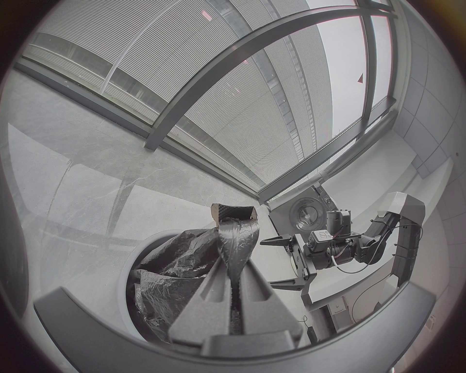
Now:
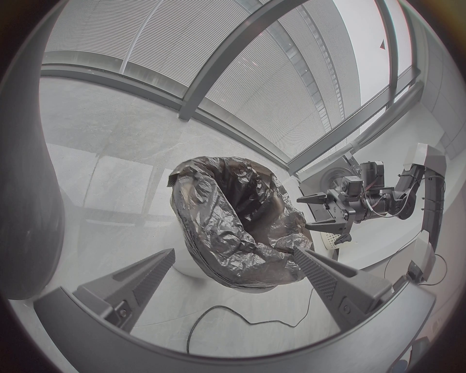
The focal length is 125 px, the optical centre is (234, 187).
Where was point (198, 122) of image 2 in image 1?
[165, 152]
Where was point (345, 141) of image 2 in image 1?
[315, 171]
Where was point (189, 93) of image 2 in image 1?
[160, 119]
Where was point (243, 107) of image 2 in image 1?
[214, 138]
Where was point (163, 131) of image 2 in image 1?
[124, 164]
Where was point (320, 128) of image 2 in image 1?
[290, 159]
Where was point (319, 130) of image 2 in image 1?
[289, 161]
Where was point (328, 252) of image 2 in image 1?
hidden
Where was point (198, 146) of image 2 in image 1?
[161, 180]
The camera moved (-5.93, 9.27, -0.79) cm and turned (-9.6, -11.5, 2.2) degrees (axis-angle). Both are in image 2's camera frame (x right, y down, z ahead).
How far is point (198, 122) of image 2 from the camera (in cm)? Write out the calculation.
Same point in image 1: (165, 152)
Lens distortion: too large to triangulate
Estimated depth ≈ 72.3 cm
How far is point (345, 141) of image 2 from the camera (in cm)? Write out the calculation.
Same point in image 1: (315, 171)
Lens distortion: too large to triangulate
Estimated depth ≈ 127.7 cm
